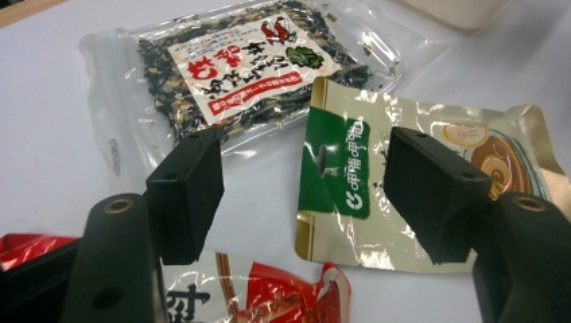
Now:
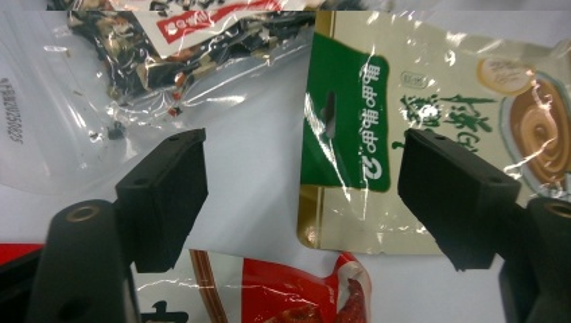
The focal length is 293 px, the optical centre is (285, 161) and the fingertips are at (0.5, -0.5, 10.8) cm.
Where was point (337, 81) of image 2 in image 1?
[328, 138]
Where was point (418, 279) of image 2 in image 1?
[392, 291]
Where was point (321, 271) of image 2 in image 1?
[312, 278]
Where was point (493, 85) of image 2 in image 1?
[456, 140]
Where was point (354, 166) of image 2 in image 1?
[339, 199]
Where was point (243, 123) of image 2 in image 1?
[260, 168]
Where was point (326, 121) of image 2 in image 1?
[319, 166]
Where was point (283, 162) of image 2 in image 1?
[286, 197]
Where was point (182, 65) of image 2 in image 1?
[221, 129]
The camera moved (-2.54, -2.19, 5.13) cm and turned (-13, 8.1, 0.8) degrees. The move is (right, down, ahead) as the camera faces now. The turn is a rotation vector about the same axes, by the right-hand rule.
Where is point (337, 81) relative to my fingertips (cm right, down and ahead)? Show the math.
In image 1: (328, 138)
Lens distortion: small
Without the rotation = (328, 138) rotated by (13, -8.1, -0.8) degrees = (286, 69)
Parallax in x = 286 - 337 = -51 px
Pixels from centre = 286 - 285 = 1 px
Depth = (focal length * move right - pixels from centre * move ahead) / parallax = (293 * (-2.54) - 1 * 5.13) / (-51) = (-744.22 - 5.13) / (-51) = -749.35 / (-51) = 14.7 cm
Right of the camera = (x - centre x) * depth / focal length = (337 - 285) * 14.7 / 293 = 2.6 cm
Down from the camera = (y - centre y) * depth / focal length = (81 - 161) * 14.7 / 293 = -4.0 cm
From the fingertips = (right, down, depth) - fingertips = (2.6, -4.0, 14.7) - (0.5, -0.5, 10.8) = (2.1, -3.5, 3.9) cm
Is that point where the fingertips would close? no
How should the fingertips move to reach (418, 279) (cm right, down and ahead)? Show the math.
In image 1: (392, 291)
Lens distortion: small
Without the rotation = (392, 291) rotated by (13, -8.1, -0.8) degrees = (343, 213)
Parallax in x = 343 - 418 = -75 px
Pixels from centre = 343 - 285 = 58 px
Depth = (focal length * move right - pixels from centre * move ahead) / parallax = (293 * (-2.54) - 58 * 5.13) / (-75) = (-744.22 - 297.54) / (-75) = -1041.76 / (-75) = 13.9 cm
Right of the camera = (x - centre x) * depth / focal length = (418 - 285) * 13.9 / 293 = 6.3 cm
Down from the camera = (y - centre y) * depth / focal length = (279 - 161) * 13.9 / 293 = 5.6 cm
From the fingertips = (right, down, depth) - fingertips = (6.3, 5.6, 13.9) - (0.5, -0.5, 10.8) = (5.8, 6.1, 3.1) cm
Is that point where the fingertips would close? no
